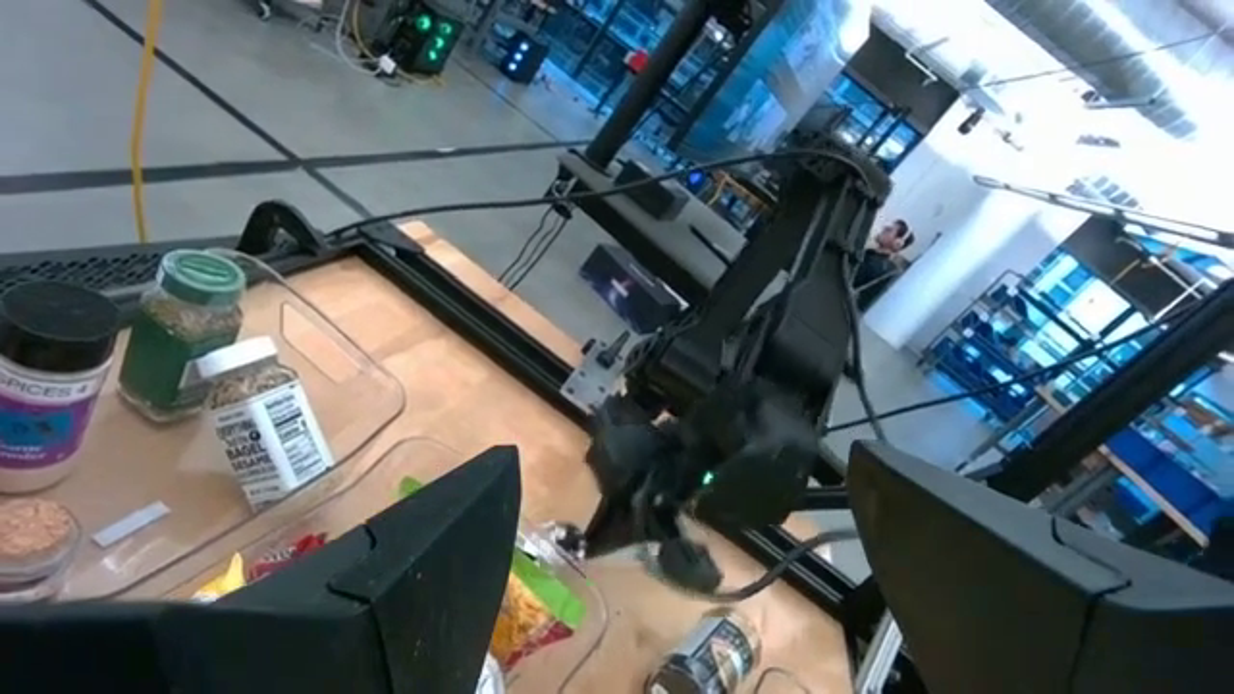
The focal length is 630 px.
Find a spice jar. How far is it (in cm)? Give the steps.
Pixel: (186, 324)
Edges: (142, 413), (219, 255)
Size in the image = √((219 − 142)² + (413 − 255)²) = 176 px
Physical size ≈ 11.3 cm
Depth = focal length × physical size / size in the image = 630 × 11.3 / 176 = 40.4 cm
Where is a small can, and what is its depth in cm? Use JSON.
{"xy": [708, 666], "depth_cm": 46.3}
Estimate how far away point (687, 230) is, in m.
1.185
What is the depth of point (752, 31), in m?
0.894
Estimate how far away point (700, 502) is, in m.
0.405
